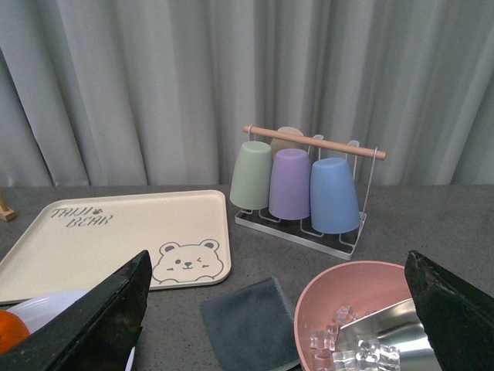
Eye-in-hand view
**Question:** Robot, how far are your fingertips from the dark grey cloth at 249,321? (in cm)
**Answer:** 34.9 cm

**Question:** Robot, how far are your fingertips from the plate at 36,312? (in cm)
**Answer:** 44.4 cm

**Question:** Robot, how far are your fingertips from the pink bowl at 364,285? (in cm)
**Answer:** 33.4 cm

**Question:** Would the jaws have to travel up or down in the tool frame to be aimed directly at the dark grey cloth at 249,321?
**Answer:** down

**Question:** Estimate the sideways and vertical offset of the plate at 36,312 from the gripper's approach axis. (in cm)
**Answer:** left: 29.0 cm, down: 27.6 cm

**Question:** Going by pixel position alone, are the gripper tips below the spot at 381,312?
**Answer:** no

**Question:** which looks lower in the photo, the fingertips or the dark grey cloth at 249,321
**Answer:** the dark grey cloth at 249,321

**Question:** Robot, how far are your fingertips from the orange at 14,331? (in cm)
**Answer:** 37.1 cm

